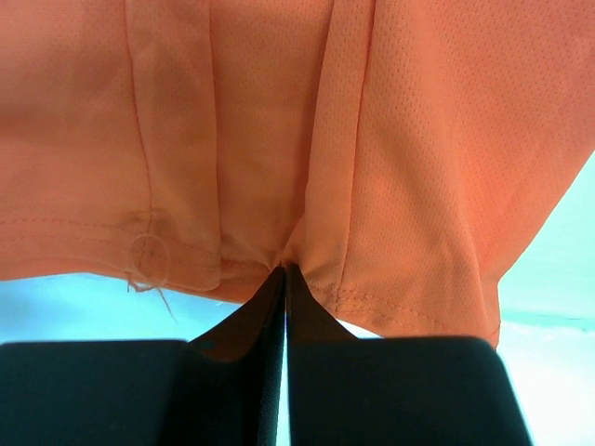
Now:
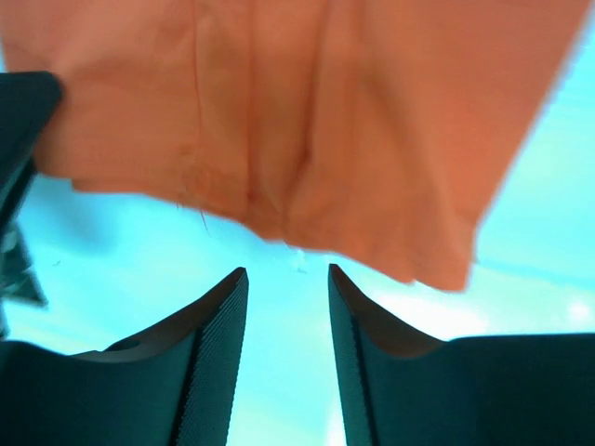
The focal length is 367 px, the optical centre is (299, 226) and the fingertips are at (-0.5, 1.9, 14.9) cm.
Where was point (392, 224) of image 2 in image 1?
[406, 290]
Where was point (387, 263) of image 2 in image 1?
[399, 334]
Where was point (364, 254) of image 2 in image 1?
[372, 323]
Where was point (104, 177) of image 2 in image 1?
[19, 258]
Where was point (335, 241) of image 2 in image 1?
[335, 307]
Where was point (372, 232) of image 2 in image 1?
[381, 299]
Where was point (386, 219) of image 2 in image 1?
[399, 285]
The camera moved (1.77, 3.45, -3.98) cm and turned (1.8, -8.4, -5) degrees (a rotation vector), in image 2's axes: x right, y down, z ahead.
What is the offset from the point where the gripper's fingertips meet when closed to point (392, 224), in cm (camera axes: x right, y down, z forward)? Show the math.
Same point in image 1: (406, 290)
Lens distortion: small
Without the rotation = (406, 290) rotated by (-1.8, 8.4, 5) degrees = (461, 318)
Disparity in y = 318 - 224 = 94 px
Pixels from centre = 318 - 226 = 92 px
Depth = (focal length * move down - pixels from centre * move ahead) / disparity = (367 * 3.45 - 92 * (-3.98)) / 94 = (1266.15 - (-366.16)) / 94 = 1632.31 / 94 = 17.4 cm
Right of the camera = (x - centre x) * depth / focal length = (392 - 299) * 17.4 / 367 = 4.4 cm
Down from the camera = (y - centre y) * depth / focal length = (224 - 226) * 17.4 / 367 = -0.1 cm
Offset = (right, down, depth) - fingertips = (4.4, -0.1, 17.4) - (-0.5, 1.9, 14.9) = (4.9, -2.0, 2.5) cm
Would the fingertips close on that exact spot? no
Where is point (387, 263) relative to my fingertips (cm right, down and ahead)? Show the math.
Same point in image 1: (399, 334)
Lens distortion: small
Without the rotation = (399, 334) rotated by (-1.8, 8.4, 5) degrees = (450, 364)
Disparity in y = 364 - 263 = 101 px
Pixels from centre = 364 - 226 = 138 px
Depth = (focal length * move down - pixels from centre * move ahead) / disparity = (367 * 3.45 - 138 * (-3.98)) / 101 = (1266.15 - (-549.24)) / 101 = 1815.39 / 101 = 18.0 cm
Right of the camera = (x - centre x) * depth / focal length = (387 - 299) * 18.0 / 367 = 4.3 cm
Down from the camera = (y - centre y) * depth / focal length = (263 - 226) * 18.0 / 367 = 1.8 cm
Offset = (right, down, depth) - fingertips = (4.3, 1.8, 18.0) - (-0.5, 1.9, 14.9) = (4.8, -0.1, 3.1) cm
Would the fingertips close on that exact spot? no
